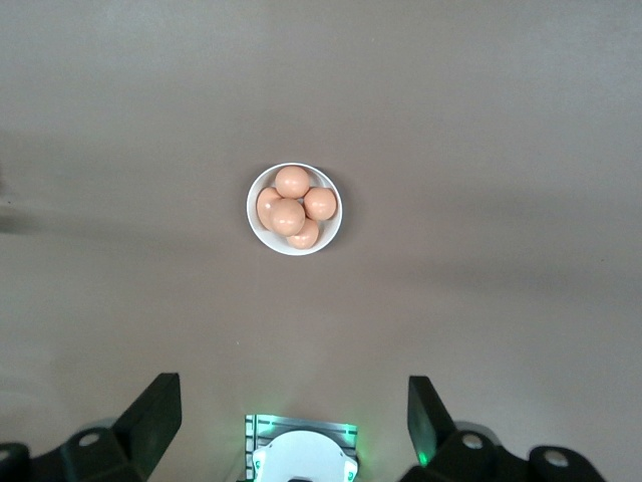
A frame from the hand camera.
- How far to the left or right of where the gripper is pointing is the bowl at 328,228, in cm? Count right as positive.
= 2.0
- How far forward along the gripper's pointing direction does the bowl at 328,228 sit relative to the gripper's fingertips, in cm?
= 34.3
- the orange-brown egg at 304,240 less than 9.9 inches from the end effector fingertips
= No.
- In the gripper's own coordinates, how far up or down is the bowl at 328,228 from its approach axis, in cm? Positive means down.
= -3.8
